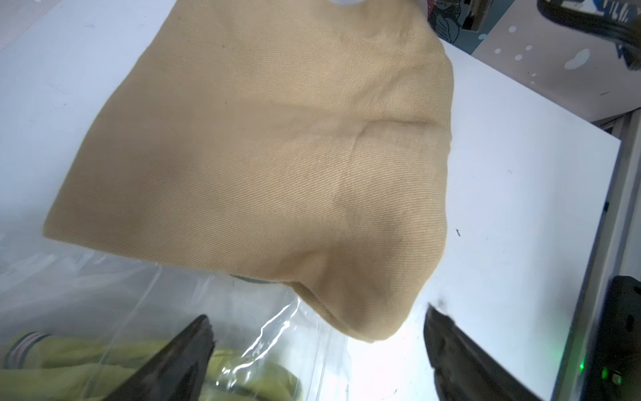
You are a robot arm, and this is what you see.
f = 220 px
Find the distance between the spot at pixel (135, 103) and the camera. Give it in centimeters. 16.0 cm.
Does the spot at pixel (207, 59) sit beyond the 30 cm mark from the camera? No.
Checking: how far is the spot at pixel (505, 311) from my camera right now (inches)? 9.1 in.
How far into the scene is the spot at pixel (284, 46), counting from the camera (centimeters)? 19.0 cm.
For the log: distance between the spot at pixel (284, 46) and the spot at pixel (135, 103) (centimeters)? 12.0 cm.
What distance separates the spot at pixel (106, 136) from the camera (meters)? 0.154 m.
